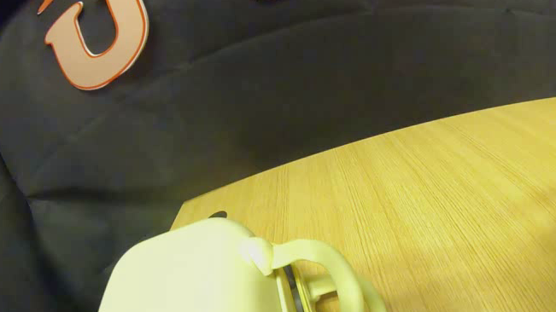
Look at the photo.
[request] Give me the depth of pixel (225, 142). Answer in centimetres. Digits only.
[reply] 53.3
[request] Measure the straight-line distance from pixel (225, 142) to pixel (242, 31). Answer in centimetres. Digits only.
[reply] 24.1
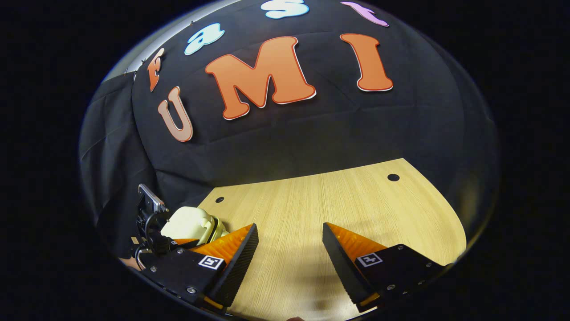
[request] Give me the depth of pixel (205, 156). Answer in centimetres. Digits only.
[reply] 62.8
[request] Measure the straight-line distance from the suitcase at (189, 224) to pixel (352, 202). Answer in centimetres. Digits only.
[reply] 50.5
